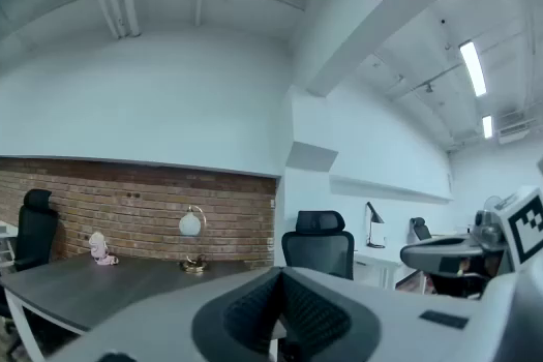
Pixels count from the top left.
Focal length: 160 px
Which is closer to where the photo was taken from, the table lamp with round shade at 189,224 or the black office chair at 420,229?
the table lamp with round shade

